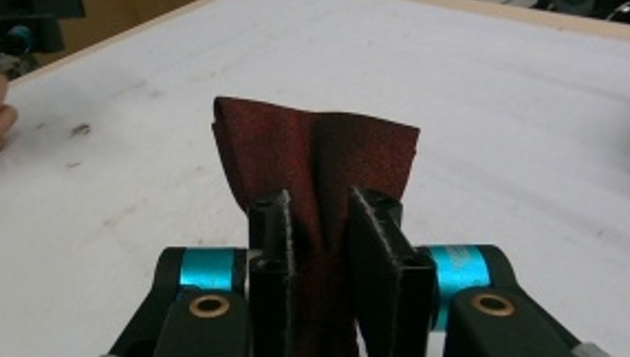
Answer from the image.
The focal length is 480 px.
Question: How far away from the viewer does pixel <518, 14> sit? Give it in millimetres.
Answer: 444 millimetres

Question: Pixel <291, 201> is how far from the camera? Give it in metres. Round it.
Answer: 0.12 metres

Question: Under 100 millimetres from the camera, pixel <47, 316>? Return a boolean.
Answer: False

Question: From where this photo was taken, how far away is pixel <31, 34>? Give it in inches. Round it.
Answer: 12 inches

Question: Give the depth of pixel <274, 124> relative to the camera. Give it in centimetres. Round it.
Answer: 12 centimetres

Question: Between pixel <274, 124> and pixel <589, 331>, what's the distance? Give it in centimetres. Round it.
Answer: 15 centimetres

